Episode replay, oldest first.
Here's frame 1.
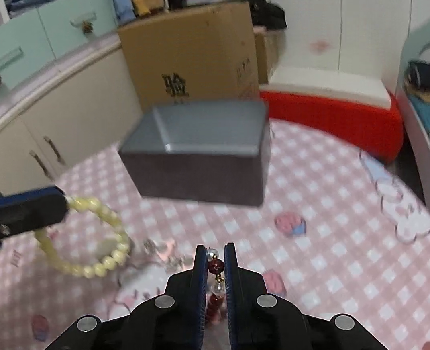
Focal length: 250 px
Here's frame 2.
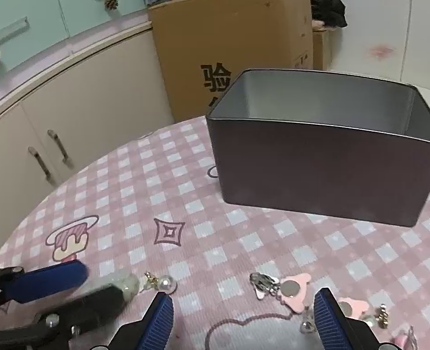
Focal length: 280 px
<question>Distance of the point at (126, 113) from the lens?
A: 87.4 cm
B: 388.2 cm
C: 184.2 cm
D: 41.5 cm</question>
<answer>A</answer>
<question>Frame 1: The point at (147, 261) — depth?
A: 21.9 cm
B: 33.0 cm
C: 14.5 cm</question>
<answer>A</answer>
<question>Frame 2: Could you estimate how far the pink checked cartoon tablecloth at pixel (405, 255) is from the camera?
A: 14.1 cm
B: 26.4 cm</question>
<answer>A</answer>
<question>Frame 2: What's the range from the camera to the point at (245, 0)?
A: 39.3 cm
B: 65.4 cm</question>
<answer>B</answer>
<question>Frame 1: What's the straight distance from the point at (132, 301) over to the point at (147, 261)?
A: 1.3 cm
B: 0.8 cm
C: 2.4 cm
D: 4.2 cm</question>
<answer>D</answer>
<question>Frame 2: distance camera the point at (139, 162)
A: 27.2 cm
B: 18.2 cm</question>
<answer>A</answer>
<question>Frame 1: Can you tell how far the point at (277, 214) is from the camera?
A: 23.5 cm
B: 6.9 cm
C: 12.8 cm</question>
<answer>A</answer>
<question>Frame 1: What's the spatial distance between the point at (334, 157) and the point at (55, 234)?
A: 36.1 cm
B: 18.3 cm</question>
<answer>A</answer>
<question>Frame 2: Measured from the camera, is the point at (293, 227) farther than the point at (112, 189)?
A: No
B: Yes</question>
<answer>A</answer>
